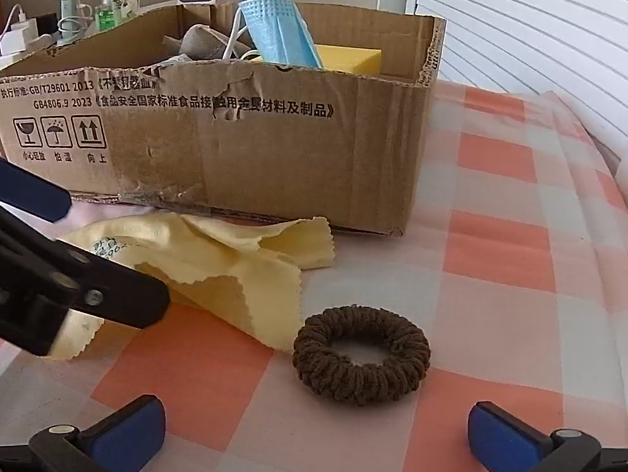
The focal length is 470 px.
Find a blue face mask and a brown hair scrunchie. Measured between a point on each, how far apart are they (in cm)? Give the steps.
Blue face mask: at (278, 33), depth ≈ 19.3 cm
Brown hair scrunchie: at (325, 369), depth ≈ 15.4 cm
Difference across the image ≈ 14.6 cm
Depth difference = 19.3 − 15.4 = 3.9 cm
Distance = √(difference across the image² + depth difference²) = √(14.6² + 3.9²) = 15.1 cm
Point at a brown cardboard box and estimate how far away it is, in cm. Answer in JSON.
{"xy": [268, 141], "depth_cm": 19.5}
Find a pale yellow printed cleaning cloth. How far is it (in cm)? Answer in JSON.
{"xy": [240, 273], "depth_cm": 18.1}
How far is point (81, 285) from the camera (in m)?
0.119
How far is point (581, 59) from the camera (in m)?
0.387
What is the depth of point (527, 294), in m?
0.199
